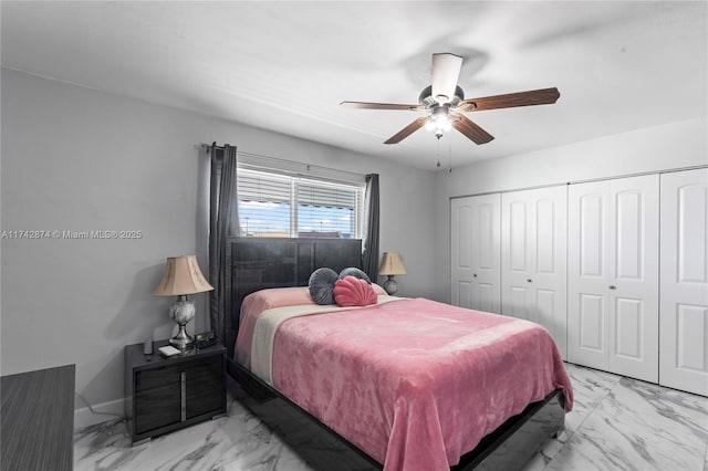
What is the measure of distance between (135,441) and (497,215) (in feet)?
14.1

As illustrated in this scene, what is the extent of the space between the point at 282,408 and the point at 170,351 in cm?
92

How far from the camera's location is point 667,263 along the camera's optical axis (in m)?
3.14

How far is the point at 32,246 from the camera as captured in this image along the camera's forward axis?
2.26 m

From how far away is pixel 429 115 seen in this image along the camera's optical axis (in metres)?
2.17

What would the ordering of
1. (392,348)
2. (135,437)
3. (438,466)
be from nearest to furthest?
(438,466)
(392,348)
(135,437)

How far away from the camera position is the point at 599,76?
227 cm

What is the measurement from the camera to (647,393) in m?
3.03

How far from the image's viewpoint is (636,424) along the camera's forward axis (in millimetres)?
2506

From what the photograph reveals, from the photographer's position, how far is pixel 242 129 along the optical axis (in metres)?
3.21

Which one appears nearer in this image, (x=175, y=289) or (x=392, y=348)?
(x=392, y=348)

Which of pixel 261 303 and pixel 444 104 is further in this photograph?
pixel 261 303

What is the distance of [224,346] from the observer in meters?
2.67

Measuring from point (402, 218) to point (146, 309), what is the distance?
3.21 m

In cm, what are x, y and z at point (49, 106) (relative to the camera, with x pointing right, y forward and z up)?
(-211, 232, 89)

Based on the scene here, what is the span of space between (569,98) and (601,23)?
0.97 metres

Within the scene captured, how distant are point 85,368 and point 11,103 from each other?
6.13 ft

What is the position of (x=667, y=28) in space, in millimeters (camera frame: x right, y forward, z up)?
(1641, 1757, 1085)

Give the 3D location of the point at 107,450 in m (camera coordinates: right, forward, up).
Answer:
(-1.56, 2.13, -1.36)

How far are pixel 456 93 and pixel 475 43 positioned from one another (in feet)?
0.93

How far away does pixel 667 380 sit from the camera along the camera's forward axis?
3139mm

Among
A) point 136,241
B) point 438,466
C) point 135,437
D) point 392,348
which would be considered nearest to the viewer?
point 438,466

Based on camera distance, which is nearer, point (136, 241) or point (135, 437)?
point (135, 437)
